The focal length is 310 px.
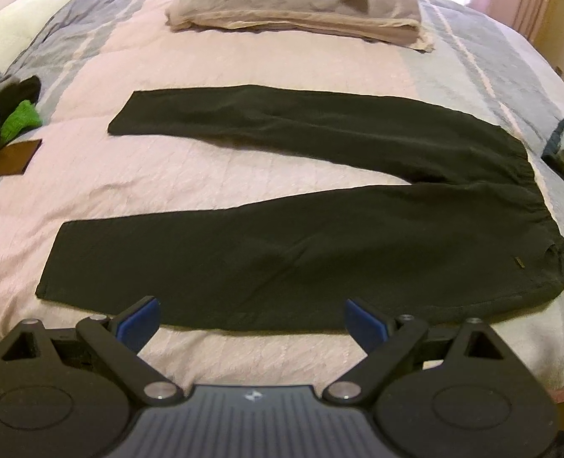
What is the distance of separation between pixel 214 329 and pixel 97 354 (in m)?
0.280

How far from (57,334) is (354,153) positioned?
463mm

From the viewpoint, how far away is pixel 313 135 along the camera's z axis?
487 mm

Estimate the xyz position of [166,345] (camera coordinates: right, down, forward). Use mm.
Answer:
(-132, 135, 328)

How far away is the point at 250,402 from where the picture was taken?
59 millimetres

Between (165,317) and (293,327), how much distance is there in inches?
5.88

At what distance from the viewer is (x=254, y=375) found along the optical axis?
1.044ft

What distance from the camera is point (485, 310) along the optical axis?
0.349 m

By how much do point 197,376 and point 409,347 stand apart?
0.985 feet

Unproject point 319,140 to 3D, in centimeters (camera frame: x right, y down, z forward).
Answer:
(6.0, -13.9, 48.2)

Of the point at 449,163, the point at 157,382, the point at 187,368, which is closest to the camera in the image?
the point at 157,382

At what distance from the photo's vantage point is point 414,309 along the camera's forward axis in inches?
14.00

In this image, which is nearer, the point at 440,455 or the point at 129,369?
the point at 440,455

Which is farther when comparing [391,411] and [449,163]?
[449,163]

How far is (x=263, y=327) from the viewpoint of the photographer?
34.1cm

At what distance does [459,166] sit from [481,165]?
0.053 meters

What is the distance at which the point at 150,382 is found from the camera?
0.206ft

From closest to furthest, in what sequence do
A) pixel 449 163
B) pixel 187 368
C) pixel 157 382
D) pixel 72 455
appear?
pixel 72 455 < pixel 157 382 < pixel 187 368 < pixel 449 163

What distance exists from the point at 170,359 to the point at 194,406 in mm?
309

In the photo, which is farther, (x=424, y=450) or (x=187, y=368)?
(x=187, y=368)

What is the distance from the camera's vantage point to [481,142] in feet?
1.673

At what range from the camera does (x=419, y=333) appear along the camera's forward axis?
88 mm

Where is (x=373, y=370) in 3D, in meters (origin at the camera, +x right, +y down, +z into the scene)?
(0.024, 0.036, 0.072)
